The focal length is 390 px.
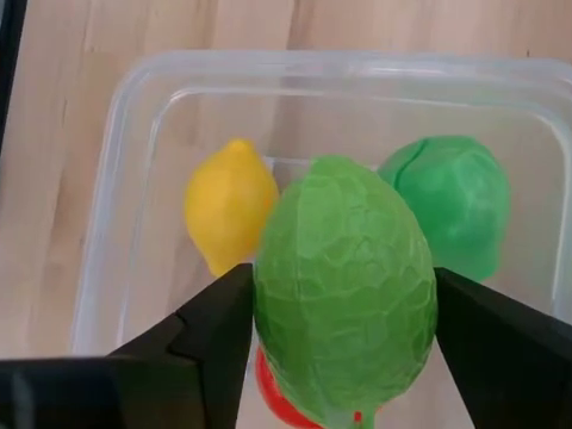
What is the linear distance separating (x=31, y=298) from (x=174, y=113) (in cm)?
14.9

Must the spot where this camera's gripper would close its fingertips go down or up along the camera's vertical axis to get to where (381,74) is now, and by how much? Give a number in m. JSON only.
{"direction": "up", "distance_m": 0.062}

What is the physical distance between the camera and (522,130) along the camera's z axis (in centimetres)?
16.4

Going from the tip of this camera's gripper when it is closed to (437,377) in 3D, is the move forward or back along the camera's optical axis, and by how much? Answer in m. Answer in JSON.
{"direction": "forward", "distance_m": 0.059}

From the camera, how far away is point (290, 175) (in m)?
0.196

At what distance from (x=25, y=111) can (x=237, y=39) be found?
6.17 inches

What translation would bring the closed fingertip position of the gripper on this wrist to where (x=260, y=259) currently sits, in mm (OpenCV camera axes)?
(-21, -9, -14)

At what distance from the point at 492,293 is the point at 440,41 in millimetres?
138

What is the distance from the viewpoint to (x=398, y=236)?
8.8cm

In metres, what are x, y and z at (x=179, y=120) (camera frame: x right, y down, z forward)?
(-0.060, -0.053, 0.221)

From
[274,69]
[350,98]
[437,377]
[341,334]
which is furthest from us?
[350,98]

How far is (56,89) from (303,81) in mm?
167

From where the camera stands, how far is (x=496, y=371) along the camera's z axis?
0.074 meters

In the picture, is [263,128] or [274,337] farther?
[263,128]

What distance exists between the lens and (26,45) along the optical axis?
0.872 feet

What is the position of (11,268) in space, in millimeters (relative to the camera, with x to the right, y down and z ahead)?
(-178, 35, 255)

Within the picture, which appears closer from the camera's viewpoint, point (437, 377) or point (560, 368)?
point (560, 368)

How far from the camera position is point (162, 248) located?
219mm

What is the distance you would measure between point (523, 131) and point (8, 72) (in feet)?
1.041

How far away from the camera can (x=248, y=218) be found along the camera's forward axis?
164 millimetres

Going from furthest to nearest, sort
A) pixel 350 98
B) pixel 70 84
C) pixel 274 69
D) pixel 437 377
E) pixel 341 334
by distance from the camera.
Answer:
1. pixel 70 84
2. pixel 350 98
3. pixel 437 377
4. pixel 274 69
5. pixel 341 334

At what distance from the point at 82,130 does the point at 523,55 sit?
245 millimetres

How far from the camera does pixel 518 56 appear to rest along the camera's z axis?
0.546 ft

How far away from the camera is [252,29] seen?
0.692 ft

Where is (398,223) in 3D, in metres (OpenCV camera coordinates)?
(0.027, 0.002, 0.090)

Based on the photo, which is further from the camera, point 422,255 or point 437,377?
point 437,377

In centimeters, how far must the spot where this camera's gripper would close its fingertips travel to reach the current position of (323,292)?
2.6
